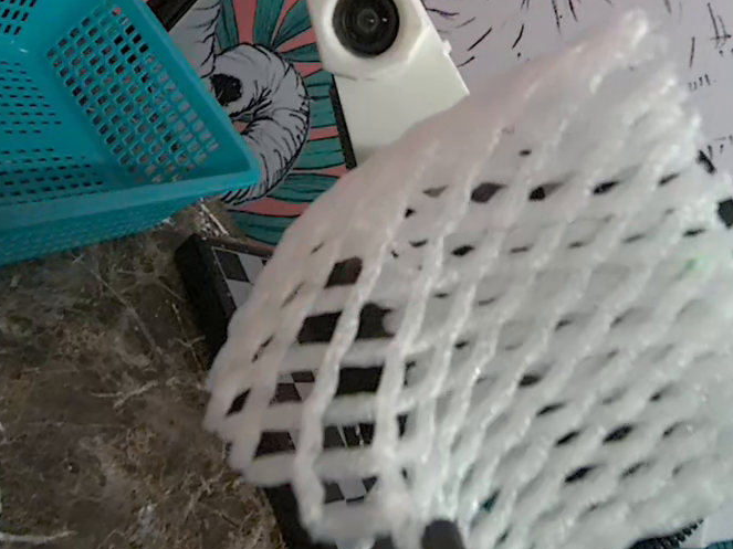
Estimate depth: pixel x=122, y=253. about 24.3 in
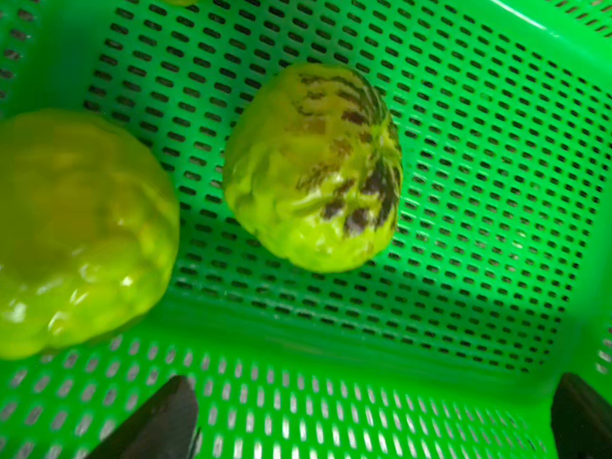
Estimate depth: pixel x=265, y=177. about 5.3 in
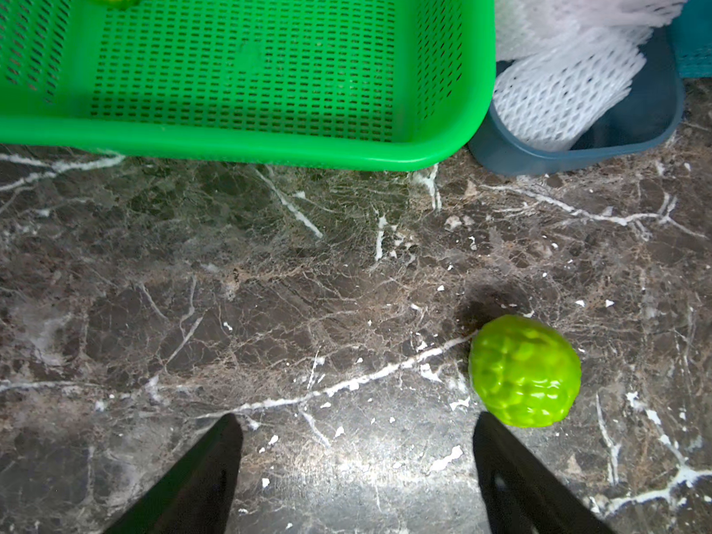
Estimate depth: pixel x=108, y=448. about 9.5 in
